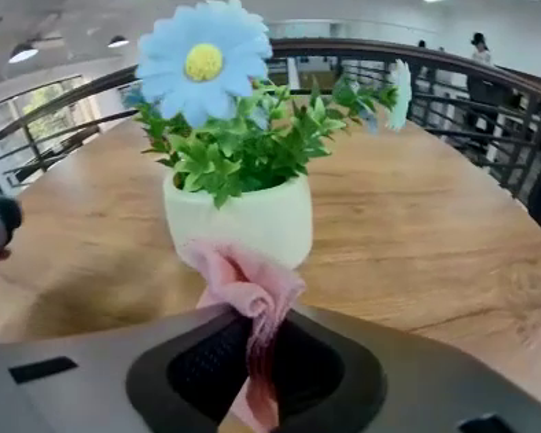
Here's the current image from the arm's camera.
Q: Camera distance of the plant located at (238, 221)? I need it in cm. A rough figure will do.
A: 14
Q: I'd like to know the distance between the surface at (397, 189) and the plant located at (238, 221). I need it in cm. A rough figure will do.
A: 22
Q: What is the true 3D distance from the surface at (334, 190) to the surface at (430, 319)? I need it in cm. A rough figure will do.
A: 17
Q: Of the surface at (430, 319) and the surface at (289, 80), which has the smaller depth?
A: surface at (430, 319)
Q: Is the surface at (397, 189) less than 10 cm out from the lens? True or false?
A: False.
